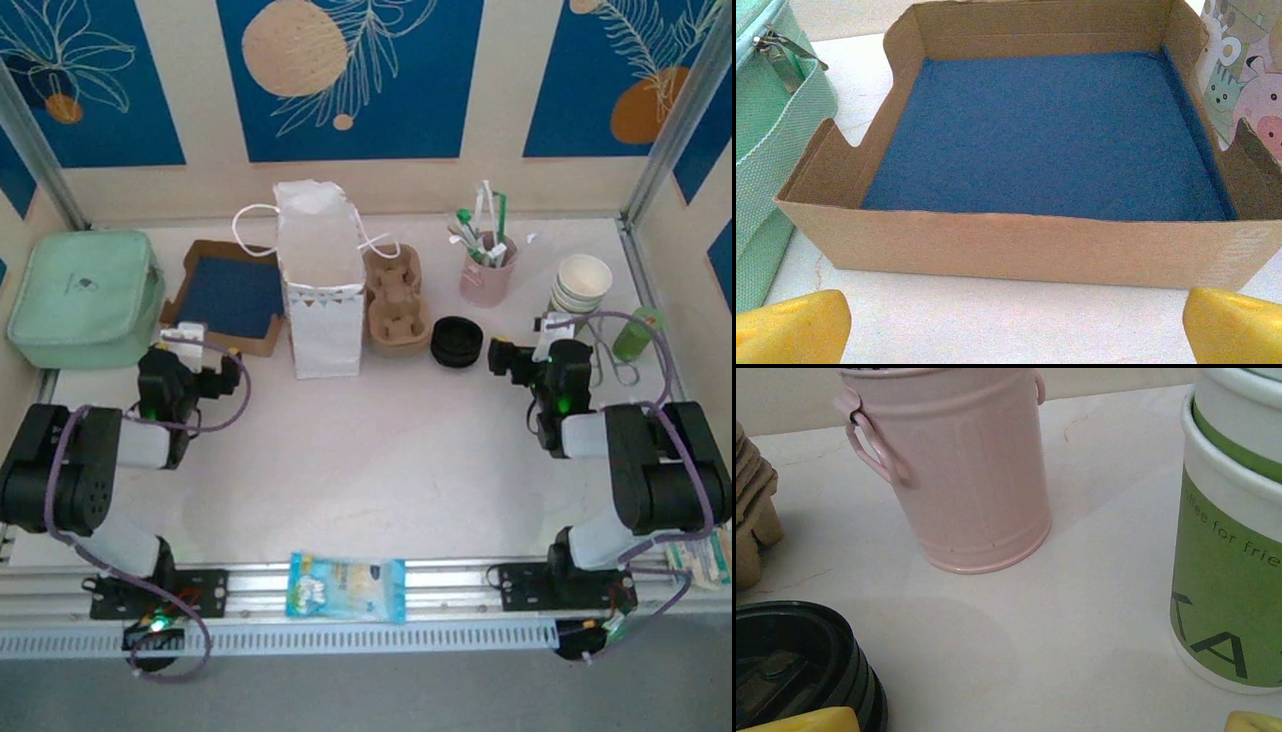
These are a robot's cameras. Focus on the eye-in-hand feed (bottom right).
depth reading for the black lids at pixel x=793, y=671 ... 5.9 inches
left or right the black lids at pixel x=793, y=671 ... Left
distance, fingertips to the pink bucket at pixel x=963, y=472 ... 5.0 inches
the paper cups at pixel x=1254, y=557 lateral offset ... Right 2.3 inches
